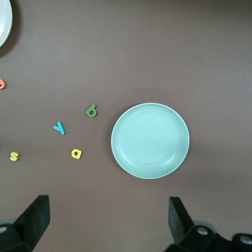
What left-right shift would put the TCP in line with the green plate at x=150, y=140?
Options: left by 0.08 m | right by 0.08 m
right by 0.08 m
Report the depth value at the green plate at x=150, y=140.
Options: 1.16 m | 0.25 m | 0.54 m
0.54 m
